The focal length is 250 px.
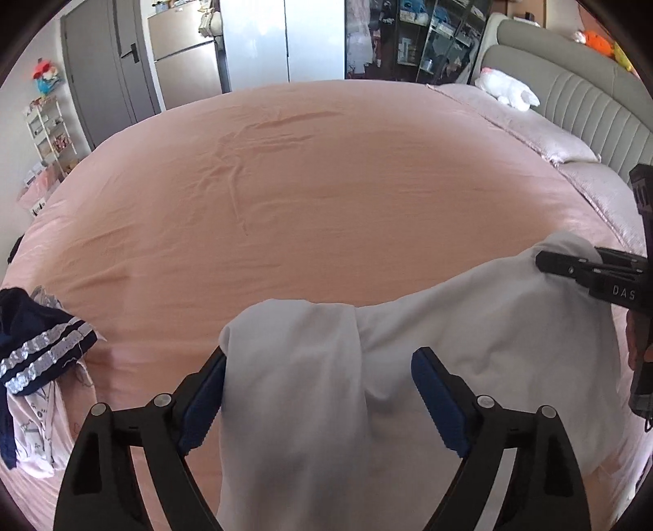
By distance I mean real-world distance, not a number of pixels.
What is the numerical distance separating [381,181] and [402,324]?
0.705ft

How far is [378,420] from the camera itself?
124mm

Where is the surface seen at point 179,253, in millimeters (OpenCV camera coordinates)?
(-149, -27, 231)

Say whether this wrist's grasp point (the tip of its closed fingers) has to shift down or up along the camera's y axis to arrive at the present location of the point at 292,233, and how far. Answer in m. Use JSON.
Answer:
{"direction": "up", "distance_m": 0.079}

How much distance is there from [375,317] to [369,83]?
1010mm

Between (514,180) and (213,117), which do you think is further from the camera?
(213,117)

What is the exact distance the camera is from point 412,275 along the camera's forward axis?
20.9 centimetres

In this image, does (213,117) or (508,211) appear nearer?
(508,211)

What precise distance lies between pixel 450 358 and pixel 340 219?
6.77 inches

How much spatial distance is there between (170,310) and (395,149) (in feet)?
1.27

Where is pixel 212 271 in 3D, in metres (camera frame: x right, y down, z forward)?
(-0.102, -0.007, 0.216)

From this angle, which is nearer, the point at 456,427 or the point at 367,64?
the point at 456,427

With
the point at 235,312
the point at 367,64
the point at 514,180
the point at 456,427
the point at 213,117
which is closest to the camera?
the point at 456,427

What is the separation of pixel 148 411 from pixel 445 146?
0.52 m

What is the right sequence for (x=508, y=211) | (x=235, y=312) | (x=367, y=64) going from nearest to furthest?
1. (x=235, y=312)
2. (x=508, y=211)
3. (x=367, y=64)

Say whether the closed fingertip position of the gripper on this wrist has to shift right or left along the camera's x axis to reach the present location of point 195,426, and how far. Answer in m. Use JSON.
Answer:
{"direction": "left", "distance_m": 0.044}

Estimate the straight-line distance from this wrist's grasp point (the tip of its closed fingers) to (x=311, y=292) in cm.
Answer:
7.5

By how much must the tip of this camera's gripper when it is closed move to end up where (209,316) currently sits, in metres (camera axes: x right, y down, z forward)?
(-0.092, -0.004, 0.057)

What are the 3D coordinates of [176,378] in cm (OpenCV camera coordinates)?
(-10.9, 7.4, 15.4)

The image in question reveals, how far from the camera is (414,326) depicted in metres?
0.15

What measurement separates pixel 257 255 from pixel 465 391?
0.20m

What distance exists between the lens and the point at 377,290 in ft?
0.66

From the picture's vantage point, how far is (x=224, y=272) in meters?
0.21

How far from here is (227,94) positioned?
2.360 feet

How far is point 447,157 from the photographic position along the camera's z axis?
1.164 feet

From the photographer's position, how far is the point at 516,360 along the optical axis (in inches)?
5.20

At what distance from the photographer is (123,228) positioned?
263 millimetres
